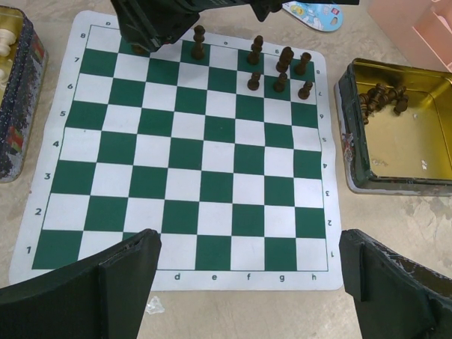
gripper to the board seen at (189, 156): go left or go right?
left
What's the remaining forward stroke to the board seen at (189, 156)? Use centimetres. Leave out the unit.
19.1
